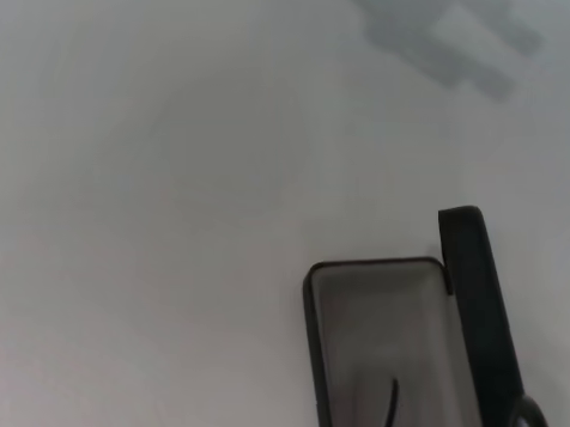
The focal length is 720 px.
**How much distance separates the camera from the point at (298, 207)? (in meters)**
From the viewpoint of this photo, the point at (298, 207) is 0.354 meters away.

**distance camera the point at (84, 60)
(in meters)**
In camera coordinates, the point at (84, 60) has a depth of 0.359 meters.

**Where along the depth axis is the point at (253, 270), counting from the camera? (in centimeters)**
The point at (253, 270) is at a depth of 33.6 centimeters.

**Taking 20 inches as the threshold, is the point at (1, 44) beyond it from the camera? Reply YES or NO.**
NO

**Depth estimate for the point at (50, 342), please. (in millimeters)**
The distance from the camera to the point at (50, 342) is 304 millimeters.

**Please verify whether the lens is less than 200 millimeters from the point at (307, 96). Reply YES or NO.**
NO

